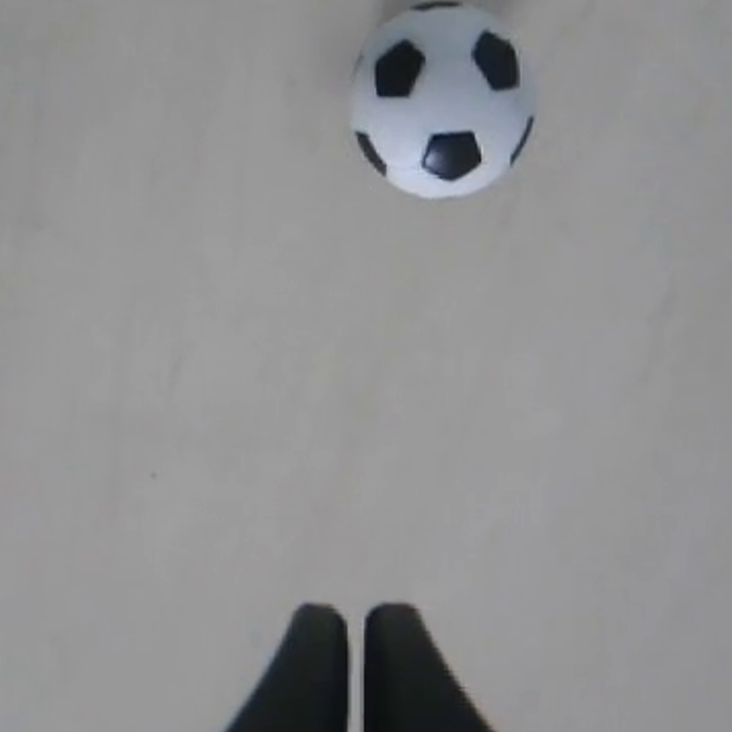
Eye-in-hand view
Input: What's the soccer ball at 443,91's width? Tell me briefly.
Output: To grasp the soccer ball at 443,91, the gripper must open about 3.3 cm.
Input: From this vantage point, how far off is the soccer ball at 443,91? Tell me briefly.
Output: The soccer ball at 443,91 lies at roughly 18.0 cm from the camera.
